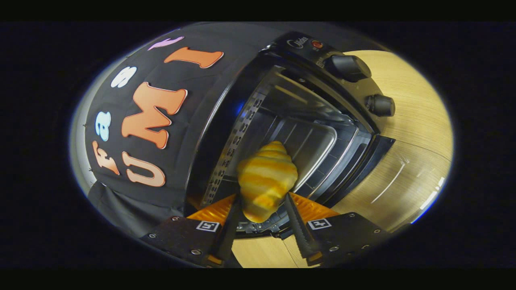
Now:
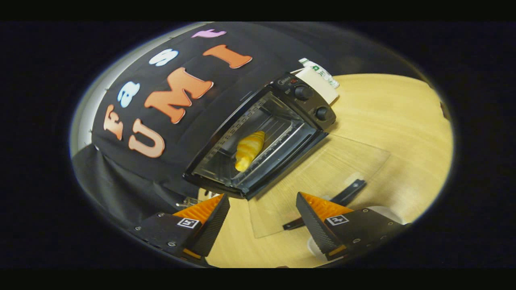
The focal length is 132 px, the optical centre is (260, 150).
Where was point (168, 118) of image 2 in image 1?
[152, 144]
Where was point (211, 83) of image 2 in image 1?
[184, 91]
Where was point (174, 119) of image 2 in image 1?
[160, 144]
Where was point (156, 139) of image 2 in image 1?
[152, 169]
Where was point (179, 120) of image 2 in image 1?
[165, 144]
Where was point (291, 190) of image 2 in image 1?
hidden
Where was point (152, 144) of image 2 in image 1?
[151, 174]
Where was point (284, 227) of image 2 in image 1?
hidden
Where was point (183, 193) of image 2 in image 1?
hidden
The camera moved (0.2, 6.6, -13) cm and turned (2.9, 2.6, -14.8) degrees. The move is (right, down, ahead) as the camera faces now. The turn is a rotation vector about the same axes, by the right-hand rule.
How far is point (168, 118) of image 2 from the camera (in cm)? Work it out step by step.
In image 1: (152, 144)
Lens distortion: too large to triangulate
Depth ≈ 58.9 cm
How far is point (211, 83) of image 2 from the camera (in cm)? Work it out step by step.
In image 1: (184, 91)
Lens distortion: too large to triangulate
Depth ≈ 56.9 cm
